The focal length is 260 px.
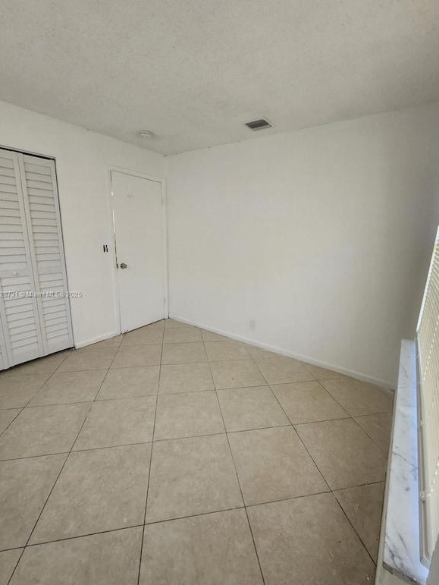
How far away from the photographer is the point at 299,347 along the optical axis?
9.11 feet

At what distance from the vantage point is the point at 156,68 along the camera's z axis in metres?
1.62

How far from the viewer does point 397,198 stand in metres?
2.03

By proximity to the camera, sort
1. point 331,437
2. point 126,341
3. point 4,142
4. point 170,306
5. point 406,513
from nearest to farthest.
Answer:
point 406,513, point 331,437, point 4,142, point 126,341, point 170,306

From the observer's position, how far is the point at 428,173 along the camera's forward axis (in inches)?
74.2

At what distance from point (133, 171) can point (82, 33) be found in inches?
71.6

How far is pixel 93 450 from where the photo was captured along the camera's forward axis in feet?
5.33

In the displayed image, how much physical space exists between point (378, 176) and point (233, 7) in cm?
158

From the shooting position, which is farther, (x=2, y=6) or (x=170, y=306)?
(x=170, y=306)

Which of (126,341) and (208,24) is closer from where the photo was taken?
(208,24)

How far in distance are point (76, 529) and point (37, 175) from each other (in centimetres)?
270

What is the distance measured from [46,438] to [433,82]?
3389 mm

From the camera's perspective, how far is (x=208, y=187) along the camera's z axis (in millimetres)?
3145

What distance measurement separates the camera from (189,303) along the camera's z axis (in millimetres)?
3692

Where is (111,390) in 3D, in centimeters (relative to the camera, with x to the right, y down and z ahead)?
(-92, 84, 221)

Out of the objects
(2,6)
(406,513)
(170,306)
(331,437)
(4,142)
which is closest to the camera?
(406,513)

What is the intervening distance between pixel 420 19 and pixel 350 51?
1.01ft

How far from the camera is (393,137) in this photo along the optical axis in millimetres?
1986

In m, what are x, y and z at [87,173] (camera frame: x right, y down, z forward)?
(-1.39, -1.26, 2.76)

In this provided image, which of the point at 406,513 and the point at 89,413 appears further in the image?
the point at 89,413

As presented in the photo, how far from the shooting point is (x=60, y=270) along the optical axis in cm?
269

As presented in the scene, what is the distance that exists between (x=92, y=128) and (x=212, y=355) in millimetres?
2664

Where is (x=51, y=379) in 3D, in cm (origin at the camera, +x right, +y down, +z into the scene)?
(-152, 79, 235)
